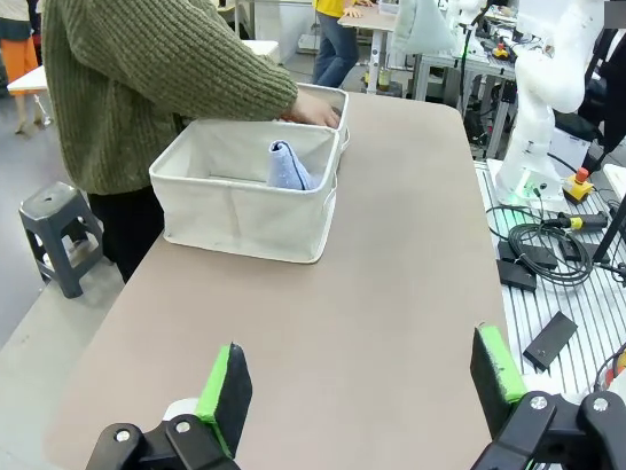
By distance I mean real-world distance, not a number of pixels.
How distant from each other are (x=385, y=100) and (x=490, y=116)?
6.458ft

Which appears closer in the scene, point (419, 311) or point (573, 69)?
point (419, 311)

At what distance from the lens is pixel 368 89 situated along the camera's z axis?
2.496 metres

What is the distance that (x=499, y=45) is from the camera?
2.532 m

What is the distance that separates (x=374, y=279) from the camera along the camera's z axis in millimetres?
649

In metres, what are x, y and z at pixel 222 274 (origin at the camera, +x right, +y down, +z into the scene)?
(-0.142, 0.062, 0.644)

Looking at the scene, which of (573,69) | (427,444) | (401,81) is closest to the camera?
(427,444)

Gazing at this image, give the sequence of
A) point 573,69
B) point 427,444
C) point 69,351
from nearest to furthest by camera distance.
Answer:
point 427,444 → point 573,69 → point 69,351

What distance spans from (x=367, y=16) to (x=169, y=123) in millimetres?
2081

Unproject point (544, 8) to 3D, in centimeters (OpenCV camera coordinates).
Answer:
(152.7, -149.2, 215.8)

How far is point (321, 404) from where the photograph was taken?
487 mm

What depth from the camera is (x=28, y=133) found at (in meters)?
2.973

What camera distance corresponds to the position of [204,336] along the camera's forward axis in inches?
21.79

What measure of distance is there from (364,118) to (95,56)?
0.719 meters

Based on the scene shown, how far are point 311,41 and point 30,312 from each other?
3850 mm

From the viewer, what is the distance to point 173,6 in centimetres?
52.2

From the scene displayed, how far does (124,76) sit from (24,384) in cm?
139.5

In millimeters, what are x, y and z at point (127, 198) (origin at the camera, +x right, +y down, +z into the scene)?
(-385, -74, 804)

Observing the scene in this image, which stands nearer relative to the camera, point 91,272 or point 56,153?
point 91,272

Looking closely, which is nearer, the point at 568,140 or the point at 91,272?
the point at 91,272

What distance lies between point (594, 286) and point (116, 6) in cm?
111.5

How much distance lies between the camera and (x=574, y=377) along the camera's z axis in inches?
25.65

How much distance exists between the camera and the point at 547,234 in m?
0.963
